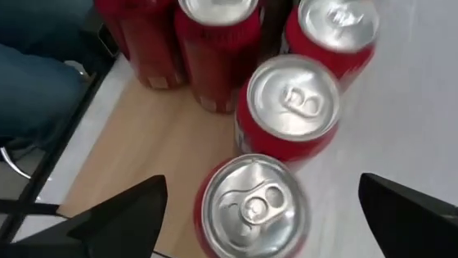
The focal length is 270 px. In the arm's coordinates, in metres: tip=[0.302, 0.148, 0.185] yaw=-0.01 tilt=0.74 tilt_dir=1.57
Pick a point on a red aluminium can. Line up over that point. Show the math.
Red aluminium can: pixel (146, 21)
Going straight down, the gripper lands at: (259, 203)
Offset right in the image: about -0.076 m
Offset up in the image: about 0.132 m
Image right, in the arm's axes = (cos(yaw), sin(yaw)) = (cos(-0.01), sin(-0.01)) = (1.000, -0.010)
Image up, in the arm's axes = (-sin(yaw), cos(yaw)) = (0.010, 1.000)
Move = offset right * image right + offset up * image up = -0.076 * (1.000, -0.010) + 0.132 * (0.010, 1.000) = (-0.075, 0.133) m
Goal = tip + move = (0.302, 0.148) + (-0.075, 0.133) = (0.227, 0.281) m
Length of the move = sqrt((-0.075)^2 + 0.133^2) = 0.153 m
Lined up to begin with (within 0.02 m)? 0.153 >= 0.02, so no
